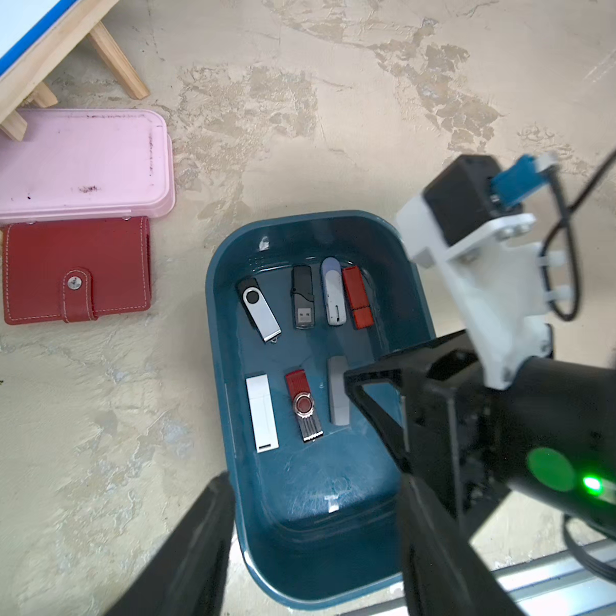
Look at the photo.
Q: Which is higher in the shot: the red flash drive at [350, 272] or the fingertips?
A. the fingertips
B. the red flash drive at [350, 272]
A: B
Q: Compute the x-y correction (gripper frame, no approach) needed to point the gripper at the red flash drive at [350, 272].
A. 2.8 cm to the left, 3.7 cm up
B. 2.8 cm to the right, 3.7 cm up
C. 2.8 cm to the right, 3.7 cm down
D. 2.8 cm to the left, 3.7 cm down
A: C
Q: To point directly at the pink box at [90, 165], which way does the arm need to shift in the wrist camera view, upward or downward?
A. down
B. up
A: B
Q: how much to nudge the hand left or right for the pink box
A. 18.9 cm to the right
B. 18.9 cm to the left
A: B
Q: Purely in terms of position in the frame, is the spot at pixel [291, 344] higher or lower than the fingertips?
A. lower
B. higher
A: B
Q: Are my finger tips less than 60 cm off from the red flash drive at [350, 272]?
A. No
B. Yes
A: B
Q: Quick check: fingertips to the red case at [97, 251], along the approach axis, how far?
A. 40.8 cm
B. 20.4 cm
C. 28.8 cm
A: B
